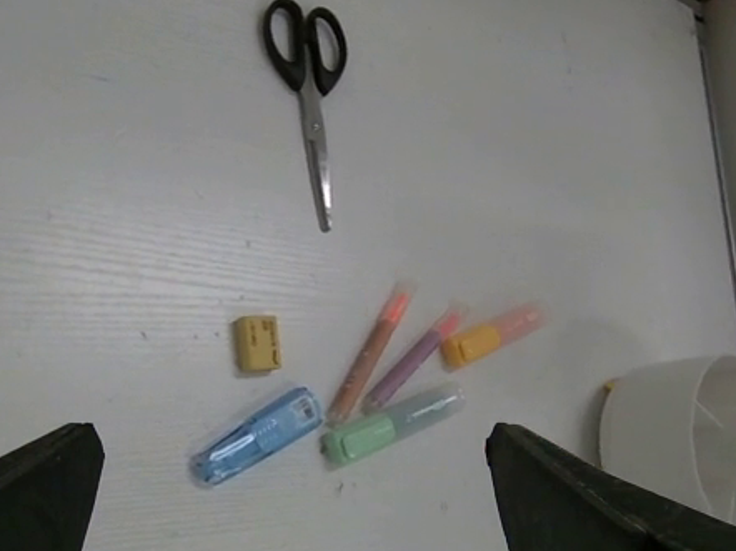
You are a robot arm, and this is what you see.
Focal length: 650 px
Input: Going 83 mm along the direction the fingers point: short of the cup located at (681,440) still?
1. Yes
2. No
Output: 1. Yes
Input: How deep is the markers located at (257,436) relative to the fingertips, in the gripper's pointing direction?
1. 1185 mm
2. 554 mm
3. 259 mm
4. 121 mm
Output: 4. 121 mm
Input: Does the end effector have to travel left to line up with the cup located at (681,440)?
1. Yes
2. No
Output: 2. No
